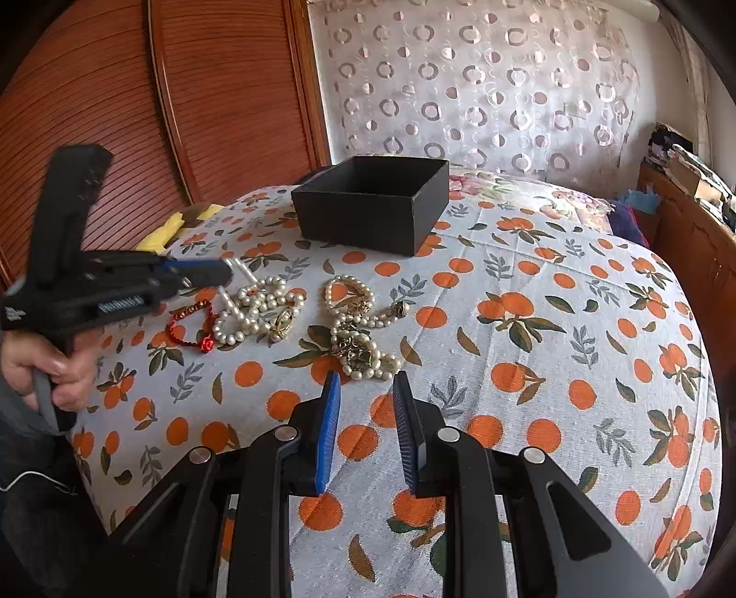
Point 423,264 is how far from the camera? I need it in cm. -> ~23.7 cm.
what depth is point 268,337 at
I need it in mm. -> ~197 mm.
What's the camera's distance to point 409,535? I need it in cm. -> ~9.7 cm.
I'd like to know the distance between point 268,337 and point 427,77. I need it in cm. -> ~213.5 cm.
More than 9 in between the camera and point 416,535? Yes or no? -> No.
